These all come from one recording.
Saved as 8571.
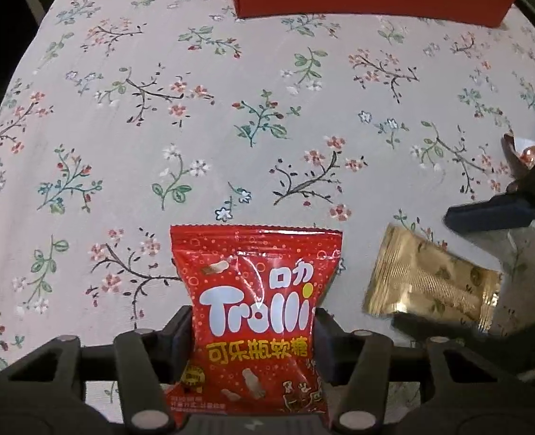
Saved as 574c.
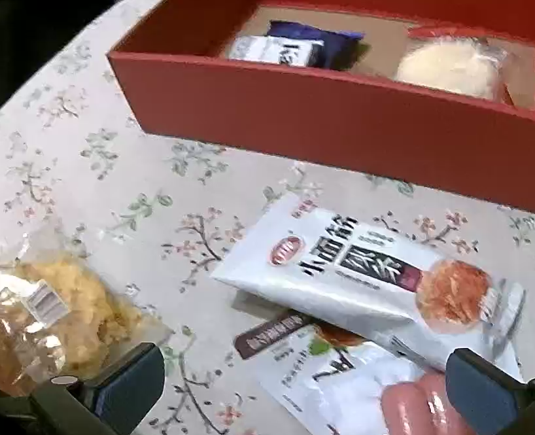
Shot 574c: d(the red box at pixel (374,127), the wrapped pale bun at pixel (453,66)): 61 mm.
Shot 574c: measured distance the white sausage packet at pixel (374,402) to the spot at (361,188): 132 mm.
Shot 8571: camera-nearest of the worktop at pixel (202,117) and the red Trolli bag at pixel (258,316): The red Trolli bag.
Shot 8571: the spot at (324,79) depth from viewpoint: 229 mm.
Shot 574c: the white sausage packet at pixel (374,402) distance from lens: 189 mm.
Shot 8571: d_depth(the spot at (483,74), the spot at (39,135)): 45 mm.
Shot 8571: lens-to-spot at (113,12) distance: 259 mm.
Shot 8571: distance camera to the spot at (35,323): 158 mm.
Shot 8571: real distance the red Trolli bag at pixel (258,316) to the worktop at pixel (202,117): 131 mm.
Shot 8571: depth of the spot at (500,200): 156 mm.
